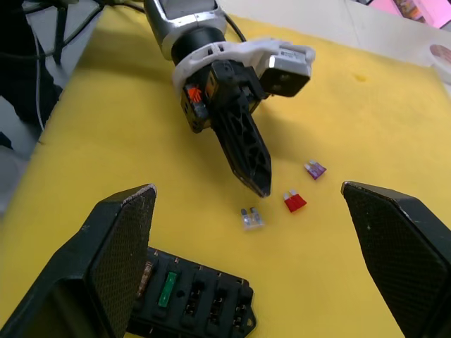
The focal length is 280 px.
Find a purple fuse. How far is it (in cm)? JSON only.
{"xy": [315, 169], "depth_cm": 28.3}
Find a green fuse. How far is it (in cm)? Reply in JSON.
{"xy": [171, 278], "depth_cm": 16.7}
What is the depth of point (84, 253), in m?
0.060
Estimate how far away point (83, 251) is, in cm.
6.1
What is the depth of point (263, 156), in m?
0.207
